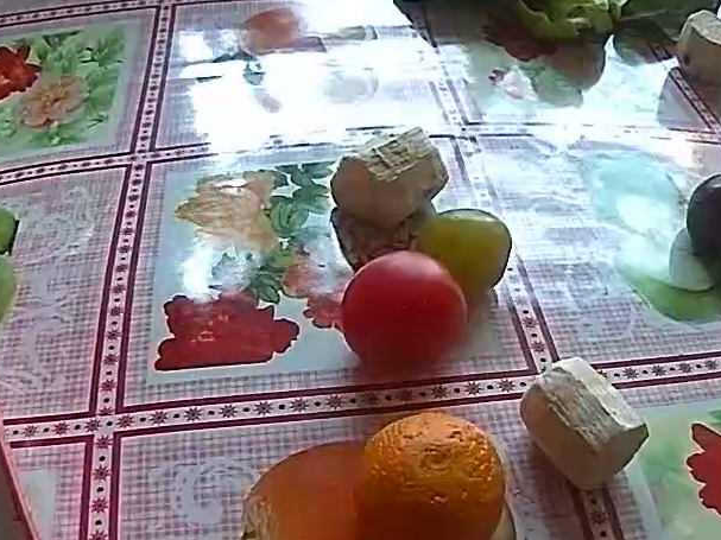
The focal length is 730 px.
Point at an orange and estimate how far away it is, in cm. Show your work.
Position in the image: (429, 471)
Edges: (358, 491), (504, 491)
Span in the image = 504 - 358 = 146 px
True span ≈ 3.1 cm
Depth = focal length · true span / span in the image = 730 · 3.1 / 146 = 15.5 cm
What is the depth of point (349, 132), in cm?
26.9
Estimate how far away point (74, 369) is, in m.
0.19
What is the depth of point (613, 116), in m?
0.30
